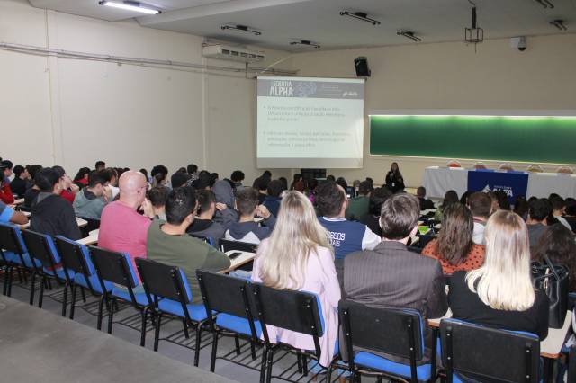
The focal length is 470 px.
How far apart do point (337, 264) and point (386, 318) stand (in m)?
0.97

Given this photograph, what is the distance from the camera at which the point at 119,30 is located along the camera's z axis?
911 centimetres

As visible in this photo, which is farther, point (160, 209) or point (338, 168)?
point (338, 168)

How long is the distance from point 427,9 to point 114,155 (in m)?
6.34

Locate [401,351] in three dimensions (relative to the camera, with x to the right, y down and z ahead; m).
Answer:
(0.55, 0.78, 2.30)

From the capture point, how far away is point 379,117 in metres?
12.3

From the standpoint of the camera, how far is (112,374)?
2232 millimetres

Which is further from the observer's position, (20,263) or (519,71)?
(519,71)

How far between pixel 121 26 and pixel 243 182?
4.89 m

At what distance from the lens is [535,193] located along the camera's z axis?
9.06m

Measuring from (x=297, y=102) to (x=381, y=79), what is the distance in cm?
256

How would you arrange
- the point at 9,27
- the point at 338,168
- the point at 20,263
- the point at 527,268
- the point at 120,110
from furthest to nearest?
the point at 338,168
the point at 120,110
the point at 9,27
the point at 20,263
the point at 527,268

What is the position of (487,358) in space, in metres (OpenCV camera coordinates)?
(0.89, 0.74, 2.10)

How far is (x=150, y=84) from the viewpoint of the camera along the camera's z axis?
9.83m

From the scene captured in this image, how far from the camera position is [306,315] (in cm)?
251

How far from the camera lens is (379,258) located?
2.37 meters

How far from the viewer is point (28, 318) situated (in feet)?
9.34

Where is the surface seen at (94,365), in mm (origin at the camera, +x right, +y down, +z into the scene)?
(-951, 854, 2318)

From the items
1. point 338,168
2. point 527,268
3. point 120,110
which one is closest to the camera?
point 527,268

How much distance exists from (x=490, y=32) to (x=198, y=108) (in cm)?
651

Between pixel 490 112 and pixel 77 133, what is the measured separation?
28.5 ft

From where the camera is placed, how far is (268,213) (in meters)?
4.83

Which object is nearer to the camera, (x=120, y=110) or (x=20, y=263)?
(x=20, y=263)
